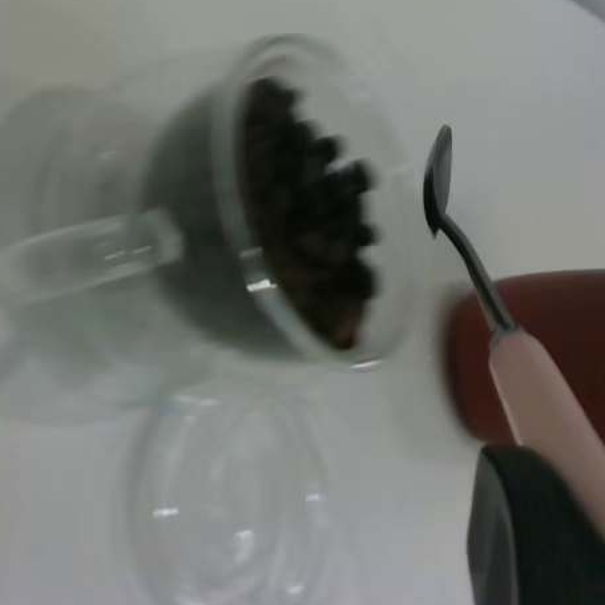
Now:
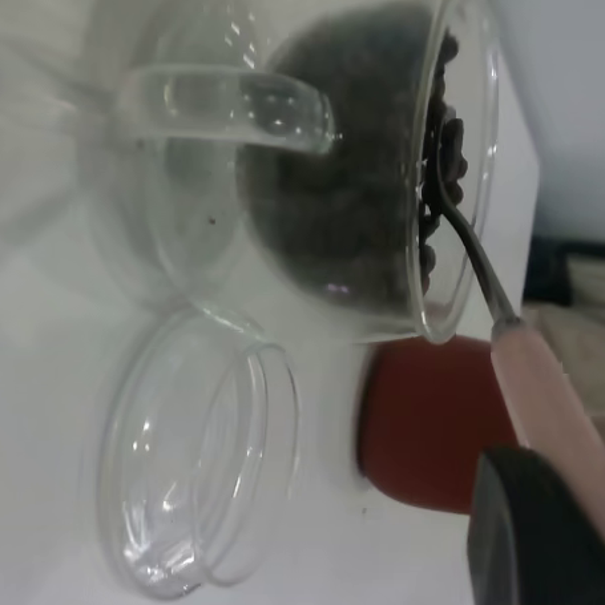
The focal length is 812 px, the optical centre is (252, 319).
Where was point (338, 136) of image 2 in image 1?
[183, 236]
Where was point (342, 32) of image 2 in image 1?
[166, 135]
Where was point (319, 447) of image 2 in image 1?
[402, 438]
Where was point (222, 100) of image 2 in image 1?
[51, 261]
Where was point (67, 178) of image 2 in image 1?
[2, 338]
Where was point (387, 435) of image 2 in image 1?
[473, 401]
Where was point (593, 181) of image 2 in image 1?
out of view
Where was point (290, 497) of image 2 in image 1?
[382, 497]
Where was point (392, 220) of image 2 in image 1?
[252, 294]
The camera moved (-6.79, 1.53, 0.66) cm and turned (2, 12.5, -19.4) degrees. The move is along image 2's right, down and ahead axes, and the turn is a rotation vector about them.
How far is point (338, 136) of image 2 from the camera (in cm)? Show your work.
Same point in image 1: (183, 236)
Lens distortion: small
With the camera's turn undone = (183, 236) rotated by (-2, -12.5, 19.4) degrees = (31, 212)
Shift in x = 31 - 338 = -307 px
Pixels from centre = 31 - 252 = -221 px
Depth = (focal length * move right - pixels from centre * move ahead) / shift = (812 * (-6.79) - (-221) * 0.66) / (-307) = (-5513.48 - (-145.86)) / (-307) = -5367.62 / (-307) = 17.5 cm
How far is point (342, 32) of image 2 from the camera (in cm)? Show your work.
Same point in image 1: (166, 135)
Lens distortion: small
With the camera's turn undone = (166, 135) rotated by (-2, -12.5, 19.4) degrees = (50, 109)
Shift in x = 50 - 342 = -292 px
Pixels from centre = 50 - 252 = -202 px
Depth = (focal length * move right - pixels from centre * move ahead) / shift = (812 * (-6.79) - (-202) * 0.66) / (-292) = (-5513.48 - (-133.32)) / (-292) = -5380.16 / (-292) = 18.4 cm
